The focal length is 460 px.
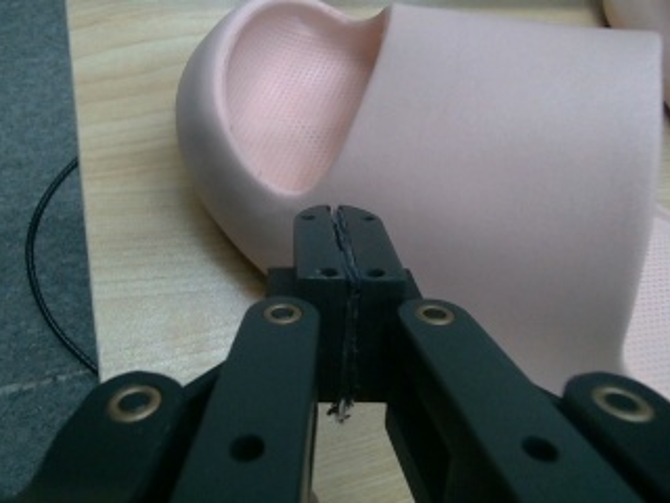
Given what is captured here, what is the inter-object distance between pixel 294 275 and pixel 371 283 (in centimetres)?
1.5

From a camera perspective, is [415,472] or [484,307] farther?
[484,307]

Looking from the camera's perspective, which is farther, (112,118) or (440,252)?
(112,118)

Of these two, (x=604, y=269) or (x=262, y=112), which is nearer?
(x=604, y=269)

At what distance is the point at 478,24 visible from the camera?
0.143m

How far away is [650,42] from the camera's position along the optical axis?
0.436 ft

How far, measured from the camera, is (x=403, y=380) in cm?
8.0

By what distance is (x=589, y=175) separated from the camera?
121 mm

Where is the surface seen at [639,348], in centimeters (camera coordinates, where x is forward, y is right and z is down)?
(17.8, 11.4, 3.7)

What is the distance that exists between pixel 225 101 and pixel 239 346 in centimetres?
9.3

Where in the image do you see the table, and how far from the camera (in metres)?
(126, 210), 0.151 metres

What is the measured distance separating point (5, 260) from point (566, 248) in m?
0.932

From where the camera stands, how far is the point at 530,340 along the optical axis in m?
0.132

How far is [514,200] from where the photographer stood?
12.3 cm

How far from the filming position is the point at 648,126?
0.391 feet

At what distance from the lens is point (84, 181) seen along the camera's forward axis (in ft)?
0.502

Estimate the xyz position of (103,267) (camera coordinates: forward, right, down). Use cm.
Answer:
(14.2, -7.5, 0.5)

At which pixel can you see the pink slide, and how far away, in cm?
(476, 179), 12.5 cm

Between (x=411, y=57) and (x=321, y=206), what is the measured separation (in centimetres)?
5.3
